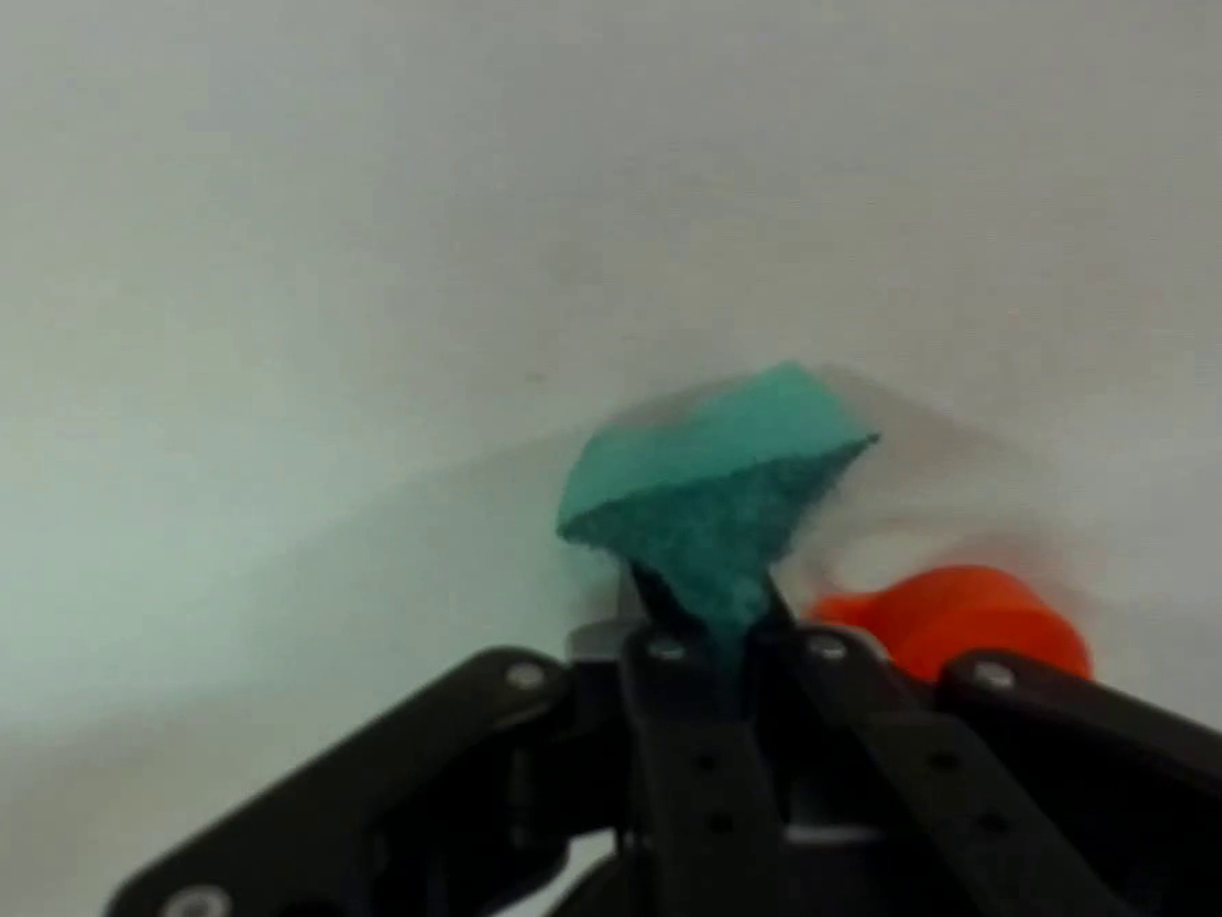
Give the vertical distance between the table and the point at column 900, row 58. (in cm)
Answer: It's 0.0 centimetres up.
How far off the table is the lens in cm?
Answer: The camera is at 16.2 centimetres.
